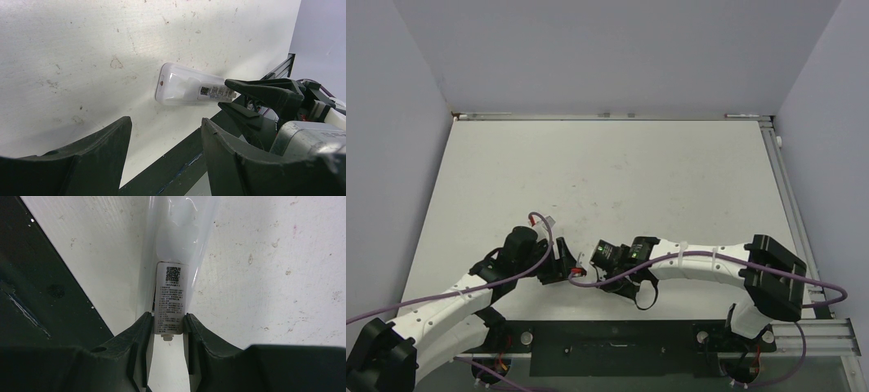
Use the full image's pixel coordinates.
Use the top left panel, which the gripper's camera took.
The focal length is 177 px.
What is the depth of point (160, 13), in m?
0.178
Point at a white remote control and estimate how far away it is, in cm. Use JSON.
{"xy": [180, 86], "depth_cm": 20.5}
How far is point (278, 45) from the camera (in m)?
0.491
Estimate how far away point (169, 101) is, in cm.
20.5
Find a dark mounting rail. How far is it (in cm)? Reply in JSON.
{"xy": [191, 159], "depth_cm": 32.0}
